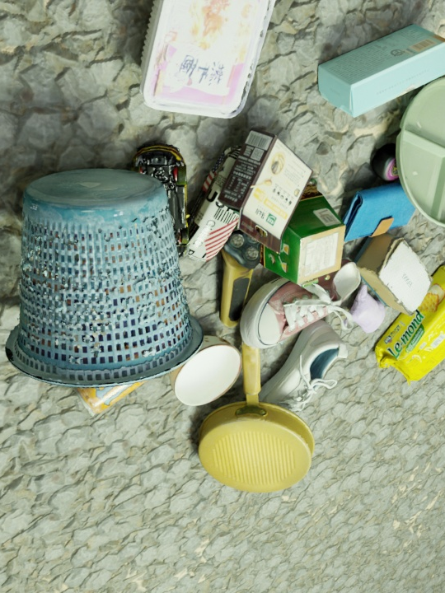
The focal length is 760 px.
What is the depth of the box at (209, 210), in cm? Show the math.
Edge pixels: (241, 145), (201, 261)
Real size ≈ 16.2 cm
Apparent size = √((241 - 201)² + (261 - 145)²) = 123 px
Distance = focal length × real size / apparent size = 760 × 16.2 / 123 = 100.1 cm
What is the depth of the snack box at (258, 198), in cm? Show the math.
Edge pixels: (284, 143), (241, 230)
Real size ≈ 12.6 cm
Apparent size = √((284 - 241)² + (230 - 143)²) = 97 px
Distance = focal length × real size / apparent size = 760 × 12.6 / 97 = 98.7 cm
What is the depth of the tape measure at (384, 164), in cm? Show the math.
Edge pixels: (387, 143), (387, 182)
Real size ≈ 6.1 cm
Apparent size = 182 - 143 = 39 px
Distance = focal length × real size / apparent size = 760 × 6.1 / 39 = 118.9 cm
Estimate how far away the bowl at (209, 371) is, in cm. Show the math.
Edge pixels: (233, 345), (180, 402)
Real size ≈ 11.6 cm
Apparent size = √((233 - 180)² + (402 - 345)²) = 78 px
Distance = focal length × real size / apparent size = 760 × 11.6 / 78 = 113.0 cm
